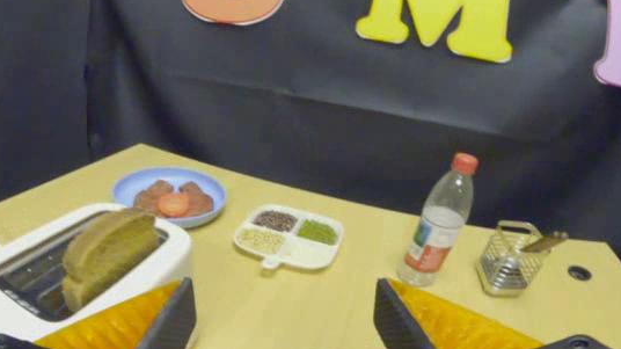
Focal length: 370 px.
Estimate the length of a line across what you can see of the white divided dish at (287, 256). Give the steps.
Physical size ~ 16.6 cm
Opposite edges: (235, 229), (339, 250)
Size in the image = sqrt((339 - 235)**2 + (250 - 229)**2) = 106 px
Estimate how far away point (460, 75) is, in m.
0.771
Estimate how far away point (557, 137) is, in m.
0.730
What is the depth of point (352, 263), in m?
0.538
